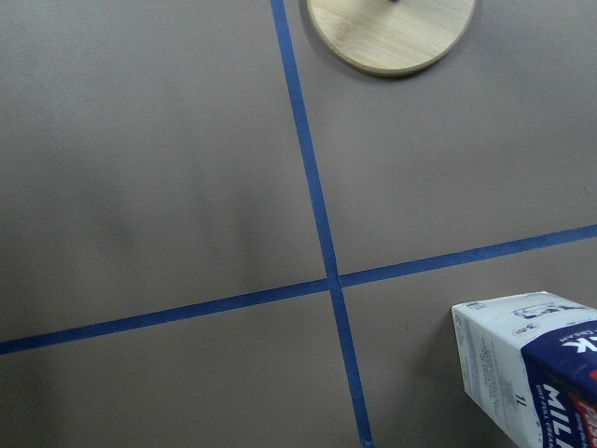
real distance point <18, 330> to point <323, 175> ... 10.6 inches.
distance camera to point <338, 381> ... 13.4 inches.
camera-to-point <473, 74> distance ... 12.9 inches.
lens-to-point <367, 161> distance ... 13.1 inches.
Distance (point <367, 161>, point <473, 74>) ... 4.1 inches.
